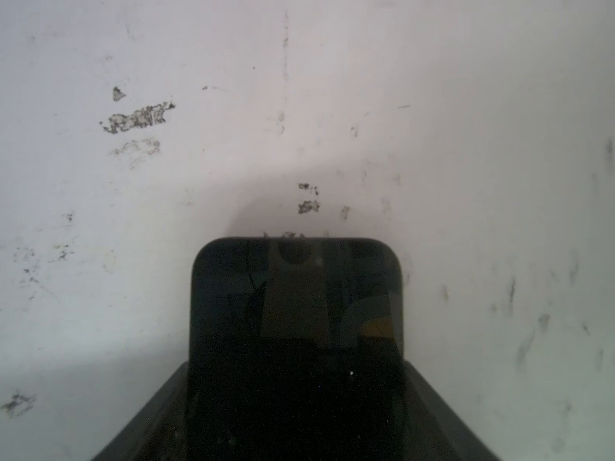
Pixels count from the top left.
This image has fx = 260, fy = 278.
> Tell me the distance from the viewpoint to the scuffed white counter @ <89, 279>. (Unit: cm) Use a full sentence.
From the viewpoint of this photo, the scuffed white counter @ <89, 279> is 9.9 centimetres away.
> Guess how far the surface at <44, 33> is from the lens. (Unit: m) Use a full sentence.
The camera is separated from the surface at <44, 33> by 0.111 metres.
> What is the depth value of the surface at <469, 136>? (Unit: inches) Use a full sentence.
Relative to the camera, the surface at <469, 136> sits at a depth of 4.5 inches.
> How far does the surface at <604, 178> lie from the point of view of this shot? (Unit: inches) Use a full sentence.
The surface at <604, 178> sits 4.5 inches from the camera.
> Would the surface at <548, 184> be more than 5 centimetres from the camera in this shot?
Yes.
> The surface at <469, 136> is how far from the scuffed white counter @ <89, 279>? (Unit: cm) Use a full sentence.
The real-world distance between the scuffed white counter @ <89, 279> and the surface at <469, 136> is approximately 16.6 centimetres.
